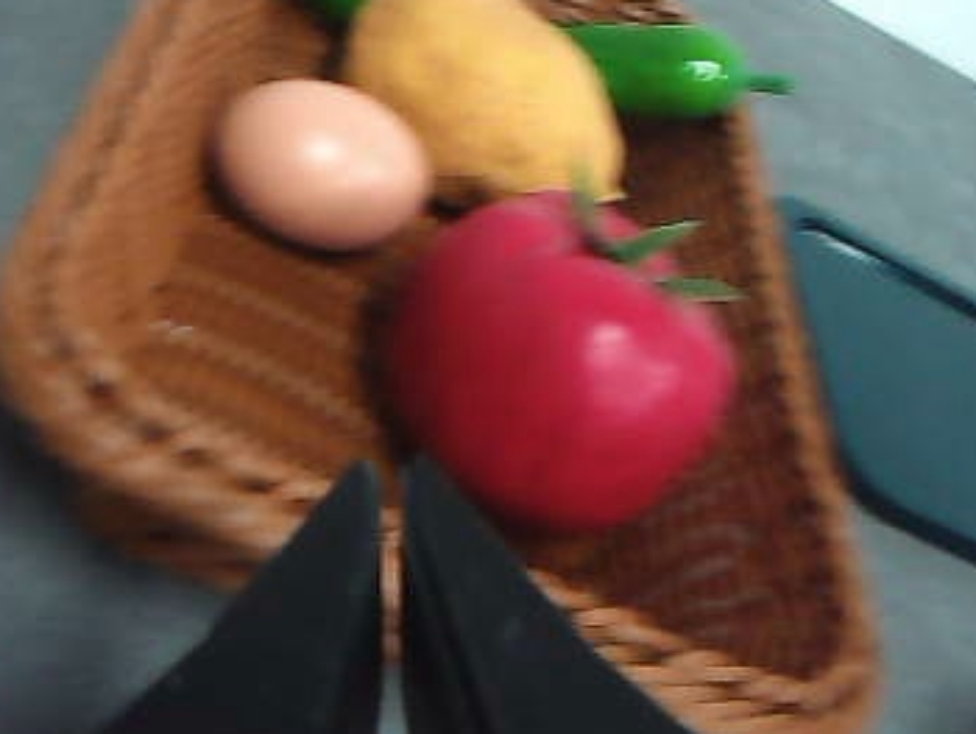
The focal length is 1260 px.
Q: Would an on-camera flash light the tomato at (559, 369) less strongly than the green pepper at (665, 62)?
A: no
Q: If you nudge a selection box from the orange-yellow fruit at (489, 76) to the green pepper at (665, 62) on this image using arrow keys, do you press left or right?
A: right
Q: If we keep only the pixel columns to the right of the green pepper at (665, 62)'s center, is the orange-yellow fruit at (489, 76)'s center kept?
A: no
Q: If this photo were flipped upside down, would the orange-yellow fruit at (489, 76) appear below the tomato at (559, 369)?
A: yes
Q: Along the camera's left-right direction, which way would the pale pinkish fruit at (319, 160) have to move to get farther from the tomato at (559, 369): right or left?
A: left
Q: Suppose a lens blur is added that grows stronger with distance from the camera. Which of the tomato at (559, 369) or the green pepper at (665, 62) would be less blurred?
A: the tomato
